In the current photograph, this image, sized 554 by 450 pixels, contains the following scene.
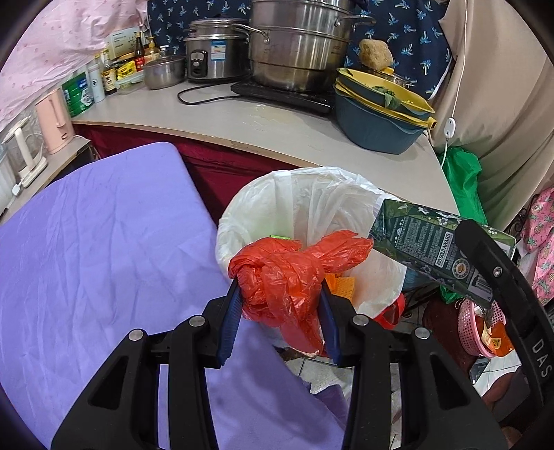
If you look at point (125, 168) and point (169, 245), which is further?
point (125, 168)

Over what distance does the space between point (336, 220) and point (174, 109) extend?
0.49m

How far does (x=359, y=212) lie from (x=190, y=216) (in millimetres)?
264

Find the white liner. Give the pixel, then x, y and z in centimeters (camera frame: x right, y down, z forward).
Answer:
(305, 204), at (4.8, -3.6, 37.4)

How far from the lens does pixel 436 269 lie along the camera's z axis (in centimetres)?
10.5

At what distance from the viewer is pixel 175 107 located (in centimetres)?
46.6

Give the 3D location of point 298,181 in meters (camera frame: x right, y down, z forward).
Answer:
(0.033, -0.071, 0.338)

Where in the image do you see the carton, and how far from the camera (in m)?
(429, 249), 0.111 m

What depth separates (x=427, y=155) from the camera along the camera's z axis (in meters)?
0.47

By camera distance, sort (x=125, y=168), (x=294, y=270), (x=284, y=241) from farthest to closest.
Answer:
(x=125, y=168) → (x=284, y=241) → (x=294, y=270)

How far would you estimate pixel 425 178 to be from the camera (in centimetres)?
38.6

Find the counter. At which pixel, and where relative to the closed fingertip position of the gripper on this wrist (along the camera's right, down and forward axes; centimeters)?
(215, 121), offset (-13.7, -26.1, 28.3)

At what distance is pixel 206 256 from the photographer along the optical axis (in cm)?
26.1

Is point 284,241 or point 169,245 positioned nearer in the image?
point 284,241

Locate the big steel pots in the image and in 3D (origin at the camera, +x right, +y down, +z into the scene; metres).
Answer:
(298,48), at (0.047, -0.405, 0.365)

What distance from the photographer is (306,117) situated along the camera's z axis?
47.2cm

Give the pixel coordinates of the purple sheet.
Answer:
(87, 249)

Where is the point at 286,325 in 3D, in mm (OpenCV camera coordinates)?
(4, 51, 99)

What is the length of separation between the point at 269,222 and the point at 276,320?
0.935ft

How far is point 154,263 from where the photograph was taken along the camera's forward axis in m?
0.24

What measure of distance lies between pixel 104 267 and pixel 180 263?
12.1 centimetres

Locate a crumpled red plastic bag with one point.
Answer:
(287, 273)

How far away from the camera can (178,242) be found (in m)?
0.27
